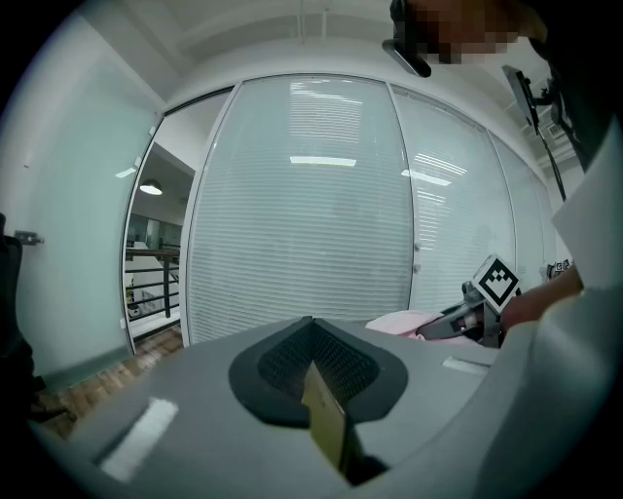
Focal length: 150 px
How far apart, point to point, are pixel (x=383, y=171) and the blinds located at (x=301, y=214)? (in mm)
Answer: 479 millimetres or so.
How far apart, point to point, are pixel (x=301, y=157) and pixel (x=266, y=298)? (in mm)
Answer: 705 millimetres or so.
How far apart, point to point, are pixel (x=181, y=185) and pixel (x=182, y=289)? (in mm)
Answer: 2262 millimetres or so.
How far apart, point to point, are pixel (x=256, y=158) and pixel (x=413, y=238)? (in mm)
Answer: 891 millimetres or so.
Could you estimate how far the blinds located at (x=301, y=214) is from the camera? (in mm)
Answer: I'd say 650 millimetres.
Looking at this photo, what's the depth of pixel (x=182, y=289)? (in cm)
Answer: 61.9 centimetres.
